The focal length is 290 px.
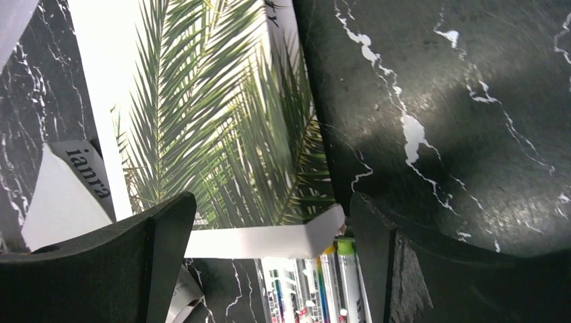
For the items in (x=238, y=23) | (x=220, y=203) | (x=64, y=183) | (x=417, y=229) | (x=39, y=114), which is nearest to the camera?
(x=417, y=229)

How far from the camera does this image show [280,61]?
6.13 inches

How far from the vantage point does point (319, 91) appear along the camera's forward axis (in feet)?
0.608

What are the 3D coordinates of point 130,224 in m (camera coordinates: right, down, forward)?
(-0.052, 0.020, 0.097)

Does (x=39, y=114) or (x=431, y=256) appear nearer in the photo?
(x=431, y=256)

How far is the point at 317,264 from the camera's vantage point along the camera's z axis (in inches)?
7.61

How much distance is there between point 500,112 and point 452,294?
121mm

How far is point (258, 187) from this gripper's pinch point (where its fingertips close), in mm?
15

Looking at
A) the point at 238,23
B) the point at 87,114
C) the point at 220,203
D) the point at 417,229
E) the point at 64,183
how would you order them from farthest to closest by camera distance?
the point at 87,114, the point at 64,183, the point at 220,203, the point at 238,23, the point at 417,229

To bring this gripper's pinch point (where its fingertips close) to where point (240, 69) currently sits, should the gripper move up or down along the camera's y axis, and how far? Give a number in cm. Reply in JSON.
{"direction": "up", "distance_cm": 7.0}

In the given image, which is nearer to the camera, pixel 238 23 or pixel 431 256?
pixel 431 256

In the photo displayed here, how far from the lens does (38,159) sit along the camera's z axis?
403 mm

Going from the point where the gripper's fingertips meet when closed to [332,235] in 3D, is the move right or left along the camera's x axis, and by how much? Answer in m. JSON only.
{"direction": "right", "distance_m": 0.034}

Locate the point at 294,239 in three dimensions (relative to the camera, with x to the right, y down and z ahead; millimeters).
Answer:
(4, 39, 152)

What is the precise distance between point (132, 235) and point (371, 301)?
0.091 metres

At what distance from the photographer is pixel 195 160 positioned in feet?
0.604

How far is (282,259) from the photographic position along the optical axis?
0.207 m

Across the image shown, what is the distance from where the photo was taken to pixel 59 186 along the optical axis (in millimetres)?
299

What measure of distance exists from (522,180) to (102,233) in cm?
18.2

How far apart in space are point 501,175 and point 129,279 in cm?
16.9

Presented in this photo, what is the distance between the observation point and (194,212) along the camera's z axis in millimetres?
151

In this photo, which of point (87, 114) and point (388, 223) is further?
point (87, 114)

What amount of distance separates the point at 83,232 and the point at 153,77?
199mm

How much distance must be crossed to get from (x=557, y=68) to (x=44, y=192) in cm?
43.4

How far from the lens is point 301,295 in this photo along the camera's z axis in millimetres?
203

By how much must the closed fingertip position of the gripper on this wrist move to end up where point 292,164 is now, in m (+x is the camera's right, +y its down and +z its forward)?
(0.011, -0.018, 0.000)

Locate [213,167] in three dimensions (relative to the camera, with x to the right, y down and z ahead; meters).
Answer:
(-0.044, 0.002, 0.177)
